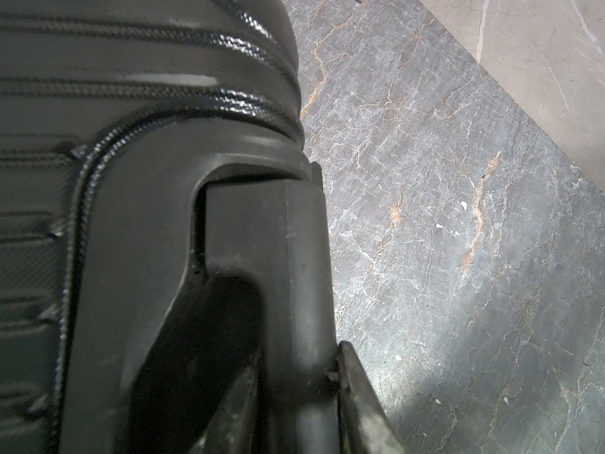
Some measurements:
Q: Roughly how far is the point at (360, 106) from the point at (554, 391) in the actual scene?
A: roughly 386mm
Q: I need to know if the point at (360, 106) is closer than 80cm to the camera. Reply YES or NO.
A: YES
